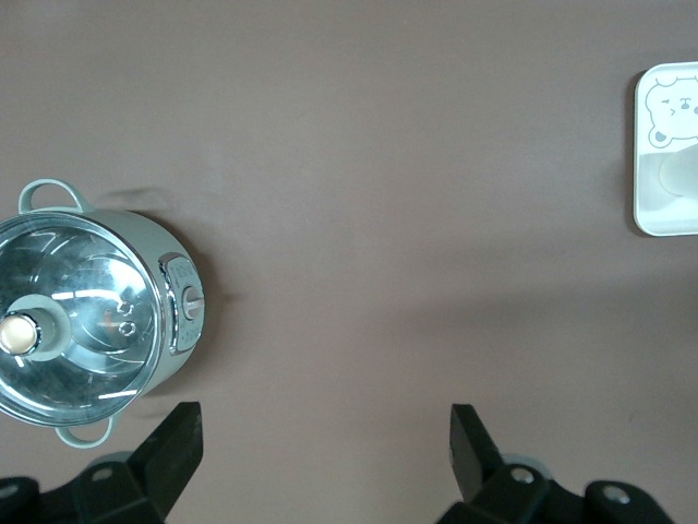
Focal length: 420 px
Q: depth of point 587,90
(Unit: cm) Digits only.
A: 55.6
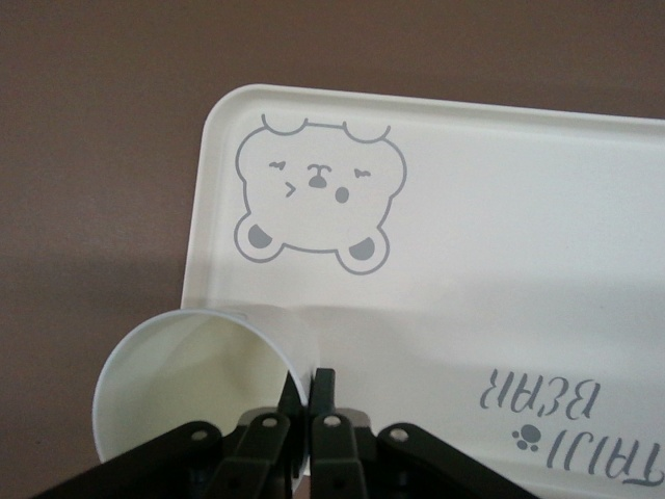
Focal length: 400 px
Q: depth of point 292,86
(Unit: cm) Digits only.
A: 23.8
